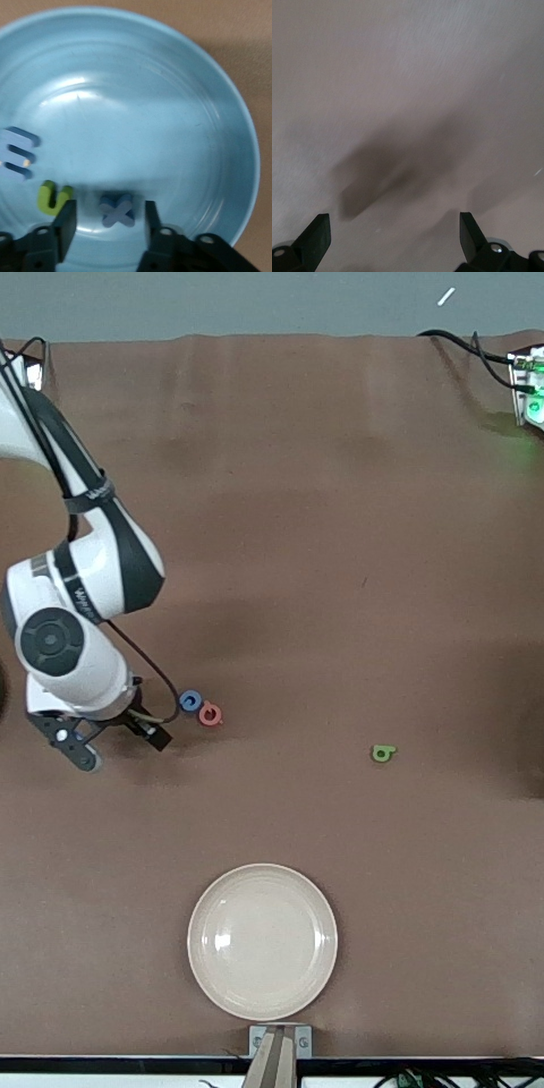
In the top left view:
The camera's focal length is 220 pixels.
For the fingers to point straight at the blue plate seen at 214,99, how much horizontal and vertical travel is needed, in cm?
Answer: 6 cm right / 9 cm up
Please report the distance between the lens and the blue plate seen at 214,99. (Unit: cm)
Answer: ~13 cm
